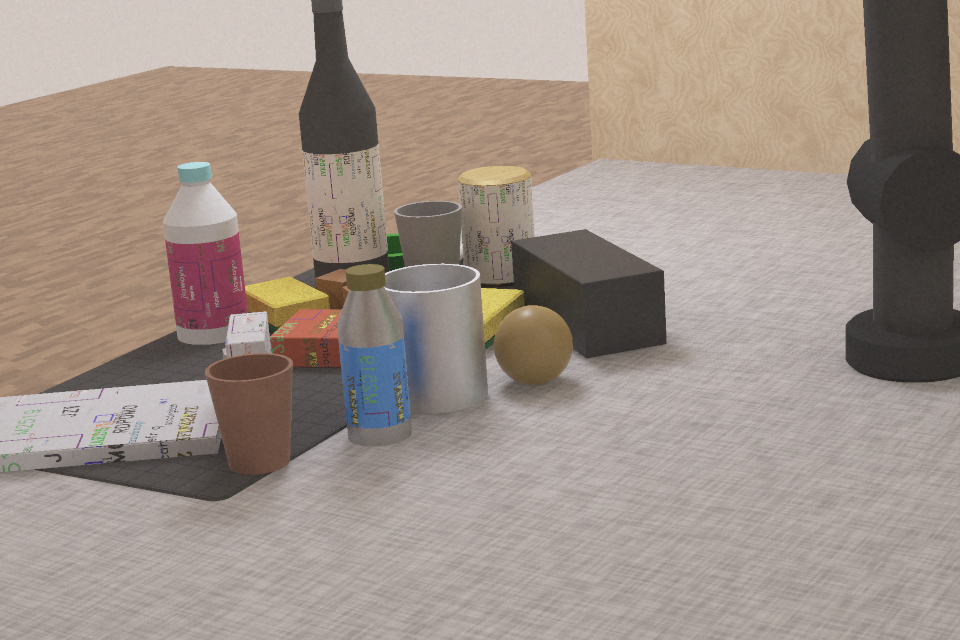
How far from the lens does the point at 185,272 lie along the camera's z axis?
1.61 meters

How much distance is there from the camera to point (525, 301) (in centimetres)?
164.1

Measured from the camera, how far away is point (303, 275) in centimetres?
184.3

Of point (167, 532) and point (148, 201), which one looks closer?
point (167, 532)

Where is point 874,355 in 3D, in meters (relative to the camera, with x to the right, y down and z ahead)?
(0.321, 0.029, 1.414)

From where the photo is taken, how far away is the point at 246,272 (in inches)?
167.60

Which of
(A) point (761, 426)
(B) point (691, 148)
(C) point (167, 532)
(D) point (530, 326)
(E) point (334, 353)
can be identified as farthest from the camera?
(B) point (691, 148)

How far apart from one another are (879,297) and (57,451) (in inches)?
26.43

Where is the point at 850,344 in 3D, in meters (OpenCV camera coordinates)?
(0.307, 0.020, 1.440)

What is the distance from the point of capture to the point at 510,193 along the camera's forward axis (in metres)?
1.72

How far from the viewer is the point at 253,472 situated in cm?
130.7

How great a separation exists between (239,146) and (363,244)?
418.8cm

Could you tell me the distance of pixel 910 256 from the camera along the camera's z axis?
1.40 meters

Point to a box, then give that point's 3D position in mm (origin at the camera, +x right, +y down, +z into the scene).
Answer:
(593, 290), at (98, -25, 1499)

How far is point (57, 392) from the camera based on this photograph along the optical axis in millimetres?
1480

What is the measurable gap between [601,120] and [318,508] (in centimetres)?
116.2

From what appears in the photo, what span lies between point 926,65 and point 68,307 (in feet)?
9.90

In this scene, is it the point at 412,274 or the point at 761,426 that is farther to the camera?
the point at 412,274
